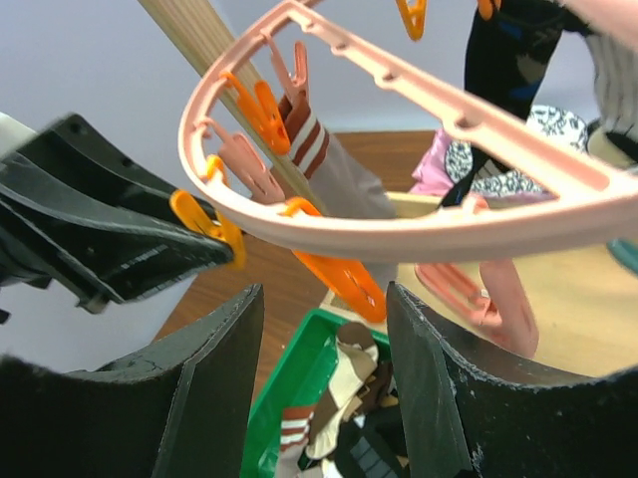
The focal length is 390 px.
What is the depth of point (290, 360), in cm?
55.2
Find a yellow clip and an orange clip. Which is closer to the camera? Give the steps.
Yellow clip: pixel (184, 206), depth ≈ 21.2 cm
Orange clip: pixel (262, 115), depth ≈ 29.2 cm
Depths: 21.2 < 29.2
Closer to the camera: yellow clip
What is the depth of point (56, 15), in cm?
61.5
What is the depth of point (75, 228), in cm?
21.5
